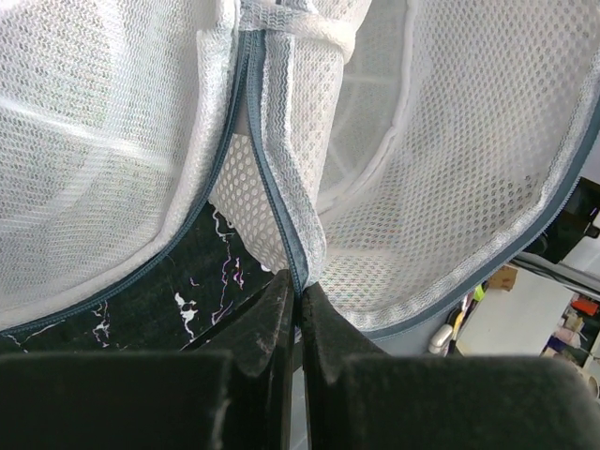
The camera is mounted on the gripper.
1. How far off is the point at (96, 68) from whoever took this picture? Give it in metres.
0.131 metres
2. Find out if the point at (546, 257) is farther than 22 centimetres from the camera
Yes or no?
yes
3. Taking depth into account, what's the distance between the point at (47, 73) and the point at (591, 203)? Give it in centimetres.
45.0 centimetres
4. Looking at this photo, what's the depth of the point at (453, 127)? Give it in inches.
7.4 inches
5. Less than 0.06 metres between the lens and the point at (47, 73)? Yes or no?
no
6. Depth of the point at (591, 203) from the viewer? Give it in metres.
0.390 metres
